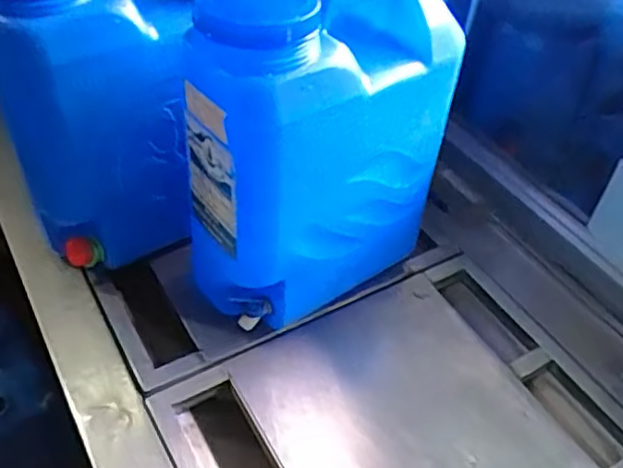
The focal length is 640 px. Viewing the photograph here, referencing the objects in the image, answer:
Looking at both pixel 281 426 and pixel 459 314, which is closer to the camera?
pixel 281 426

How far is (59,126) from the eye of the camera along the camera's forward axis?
761 mm

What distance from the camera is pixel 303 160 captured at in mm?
668

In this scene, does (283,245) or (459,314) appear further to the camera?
(459,314)

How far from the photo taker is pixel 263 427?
78.0 centimetres

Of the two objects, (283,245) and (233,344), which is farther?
(233,344)

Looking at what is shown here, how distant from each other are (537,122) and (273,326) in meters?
0.563

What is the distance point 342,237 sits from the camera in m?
0.798

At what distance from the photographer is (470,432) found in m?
0.813

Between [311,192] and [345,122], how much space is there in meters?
0.086

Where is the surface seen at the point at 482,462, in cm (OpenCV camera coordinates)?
(20.8, 27.9, 78.5)

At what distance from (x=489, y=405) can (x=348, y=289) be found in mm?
245

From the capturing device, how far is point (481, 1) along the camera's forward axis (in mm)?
971

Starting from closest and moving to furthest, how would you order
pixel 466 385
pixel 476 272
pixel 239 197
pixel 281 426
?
pixel 239 197, pixel 281 426, pixel 466 385, pixel 476 272

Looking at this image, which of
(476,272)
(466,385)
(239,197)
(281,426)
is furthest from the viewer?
(476,272)

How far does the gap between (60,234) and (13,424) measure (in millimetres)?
393

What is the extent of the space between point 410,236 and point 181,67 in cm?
43.5

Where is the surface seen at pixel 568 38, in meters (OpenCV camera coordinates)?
(0.430, -0.328, 1.060)

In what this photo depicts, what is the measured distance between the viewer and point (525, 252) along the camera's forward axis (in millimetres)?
1116

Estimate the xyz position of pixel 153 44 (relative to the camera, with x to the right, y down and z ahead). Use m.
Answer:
(-0.183, -0.219, 0.745)

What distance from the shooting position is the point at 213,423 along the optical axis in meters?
0.859

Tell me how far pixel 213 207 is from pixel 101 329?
0.293 metres

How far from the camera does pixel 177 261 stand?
99.1 centimetres
